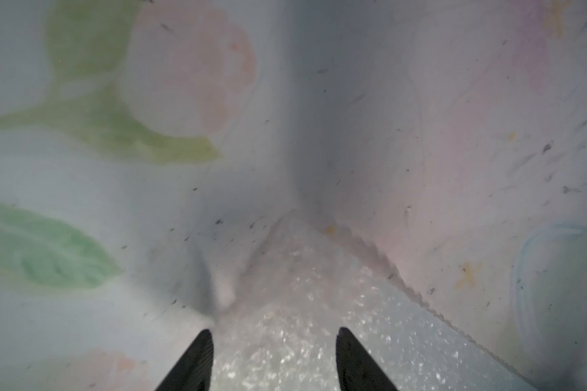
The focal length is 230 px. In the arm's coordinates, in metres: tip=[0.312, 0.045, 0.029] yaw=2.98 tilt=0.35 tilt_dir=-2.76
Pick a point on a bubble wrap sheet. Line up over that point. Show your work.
Bubble wrap sheet: at (307, 291)
Going straight down, the gripper lands at: (267, 305)
Offset right in the image ≈ 0.021 m
Offset up in the image ≈ 0.003 m
Image right, in the arm's axes = (cos(yaw), sin(yaw)) = (cos(2.98), sin(2.98)) = (-0.987, 0.161)
Image up, in the arm's axes = (-sin(yaw), cos(yaw)) = (-0.161, -0.987)
Move = offset right × image right + offset up × image up = 0.021 × (-0.987, 0.161) + 0.003 × (-0.161, -0.987) = (-0.021, 0.000) m
Target = tip + move = (0.312, 0.045) + (-0.021, 0.000) = (0.291, 0.045) m
Distance to move = √((-0.021)² + 0.000²) = 0.021 m
Lined up to begin with (within 0.02 m)? 0.021 ≥ 0.02, so no
